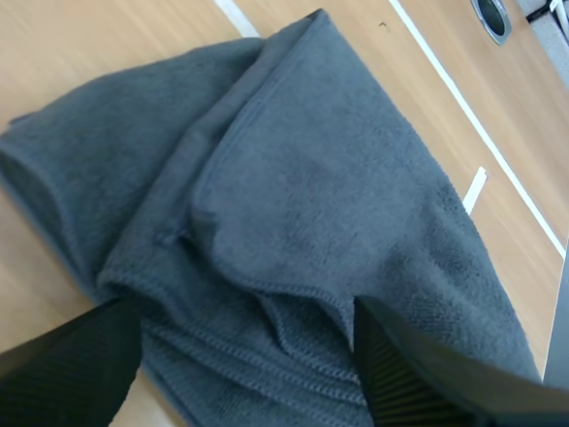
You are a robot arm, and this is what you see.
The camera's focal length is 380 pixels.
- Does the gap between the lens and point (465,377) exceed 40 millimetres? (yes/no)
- Yes.
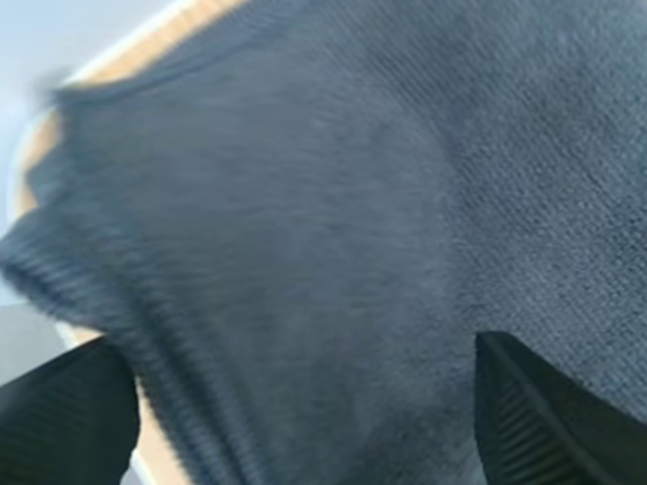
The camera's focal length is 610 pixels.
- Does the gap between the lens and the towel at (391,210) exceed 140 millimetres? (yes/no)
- Yes.
